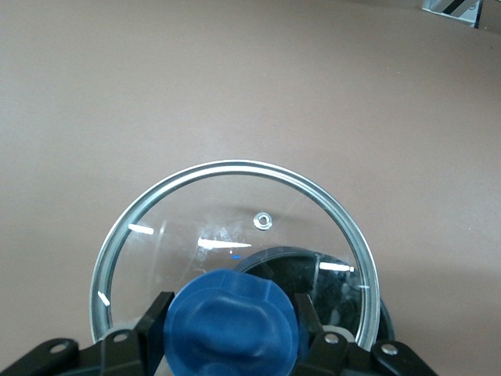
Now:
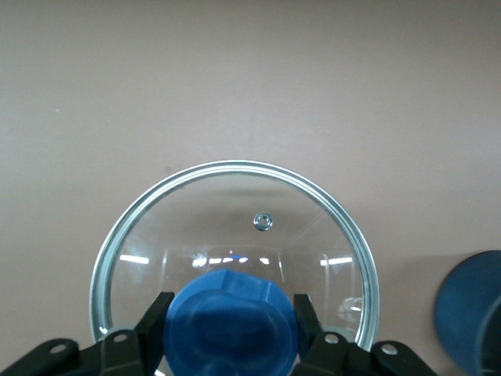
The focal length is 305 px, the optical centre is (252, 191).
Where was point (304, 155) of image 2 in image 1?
[111, 111]
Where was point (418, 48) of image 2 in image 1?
[245, 30]
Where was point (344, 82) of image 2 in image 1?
[166, 48]
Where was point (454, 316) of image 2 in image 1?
hidden
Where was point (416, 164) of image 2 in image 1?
[224, 142]
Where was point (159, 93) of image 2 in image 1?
out of view
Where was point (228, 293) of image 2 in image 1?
moved
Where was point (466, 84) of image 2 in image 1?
[286, 74]
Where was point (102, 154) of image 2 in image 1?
out of view
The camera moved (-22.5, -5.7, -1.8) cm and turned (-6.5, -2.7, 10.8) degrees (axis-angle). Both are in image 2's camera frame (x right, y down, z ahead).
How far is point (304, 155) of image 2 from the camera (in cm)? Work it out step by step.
Match in image 1: (111, 111)
Lens distortion: small
Corrected for the turn = (111, 111) rotated by (6.5, 2.7, -10.8) degrees = (108, 102)
Parallax in x = 108 - 304 = -196 px
Pixels from centre = 108 - 252 = -144 px
Depth = (focal length × move right - pixels from centre × move ahead) / parallax = (305 × (-22.5) - (-144) × (-1.8)) / (-196) = (-6862.5 - 259.2) / (-196) = -7121.7 / (-196) = 36.3 cm
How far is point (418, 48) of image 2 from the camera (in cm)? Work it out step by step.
Match in image 1: (245, 30)
Lens distortion: small
Corrected for the turn = (245, 30) rotated by (6.5, 2.7, -10.8) degrees = (224, -13)
Parallax in x = 224 - 418 = -194 px
Pixels from centre = 224 - 252 = -28 px
Depth = (focal length × move right - pixels from centre × move ahead) / parallax = (305 × (-22.5) - (-28) × (-1.8)) / (-194) = (-6862.5 - 50.4) / (-194) = -6912.9 / (-194) = 35.6 cm
